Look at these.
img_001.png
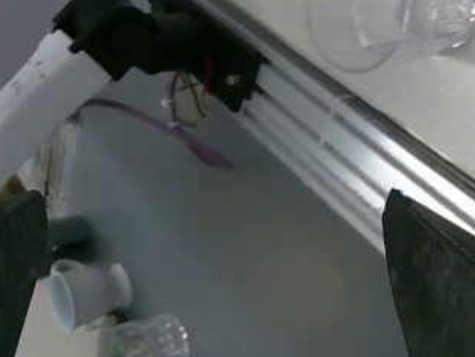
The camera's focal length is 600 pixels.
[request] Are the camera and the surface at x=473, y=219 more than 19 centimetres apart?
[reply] yes
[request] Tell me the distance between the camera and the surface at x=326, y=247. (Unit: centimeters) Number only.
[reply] 54.5
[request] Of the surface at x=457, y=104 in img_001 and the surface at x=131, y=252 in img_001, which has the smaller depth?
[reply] surface at x=457, y=104 in img_001
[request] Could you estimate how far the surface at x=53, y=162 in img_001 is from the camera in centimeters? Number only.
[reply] 106.7
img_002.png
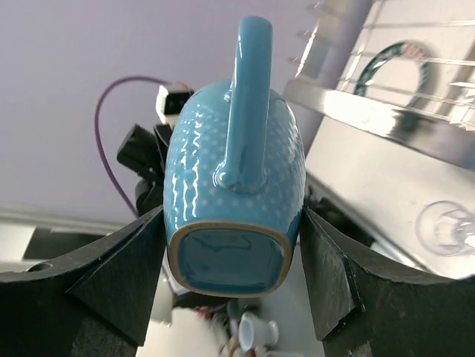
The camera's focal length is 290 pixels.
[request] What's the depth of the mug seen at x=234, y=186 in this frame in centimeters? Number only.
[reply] 10.9
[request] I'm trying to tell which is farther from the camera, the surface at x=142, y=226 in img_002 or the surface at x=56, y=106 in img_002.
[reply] surface at x=56, y=106 in img_002
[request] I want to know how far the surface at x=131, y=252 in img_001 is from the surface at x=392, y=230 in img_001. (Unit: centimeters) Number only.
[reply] 76.0
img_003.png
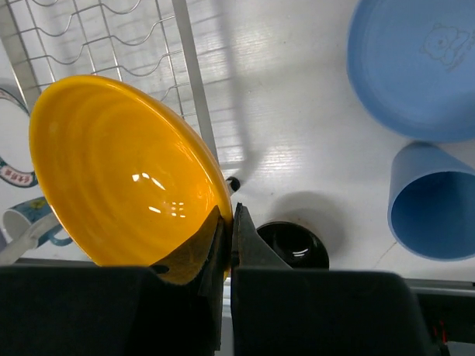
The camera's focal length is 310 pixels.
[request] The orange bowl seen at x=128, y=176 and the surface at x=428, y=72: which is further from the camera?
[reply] surface at x=428, y=72
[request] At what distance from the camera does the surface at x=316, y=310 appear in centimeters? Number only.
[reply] 3.1
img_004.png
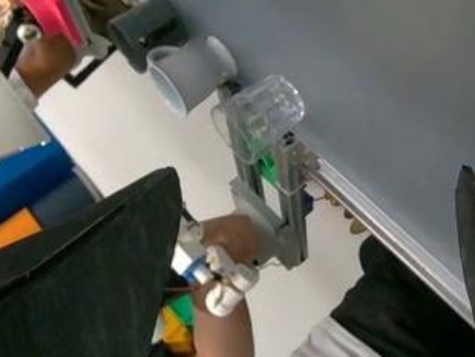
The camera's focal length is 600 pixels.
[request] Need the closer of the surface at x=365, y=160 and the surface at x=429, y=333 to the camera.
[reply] surface at x=365, y=160
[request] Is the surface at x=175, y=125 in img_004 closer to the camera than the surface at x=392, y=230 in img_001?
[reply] no
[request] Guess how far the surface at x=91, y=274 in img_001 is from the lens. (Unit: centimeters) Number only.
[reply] 87.2
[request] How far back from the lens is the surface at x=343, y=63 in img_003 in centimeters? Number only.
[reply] 35.1
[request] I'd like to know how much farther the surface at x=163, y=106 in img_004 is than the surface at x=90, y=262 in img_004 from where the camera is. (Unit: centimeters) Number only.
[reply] 250.8
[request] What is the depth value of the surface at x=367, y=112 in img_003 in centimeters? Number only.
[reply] 33.5
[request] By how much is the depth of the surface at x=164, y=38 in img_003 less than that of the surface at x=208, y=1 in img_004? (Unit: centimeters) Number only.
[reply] 37.3
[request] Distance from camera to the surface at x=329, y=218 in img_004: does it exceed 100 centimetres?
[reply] yes
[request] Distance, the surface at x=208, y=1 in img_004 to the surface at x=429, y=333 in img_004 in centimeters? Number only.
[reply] 68.9
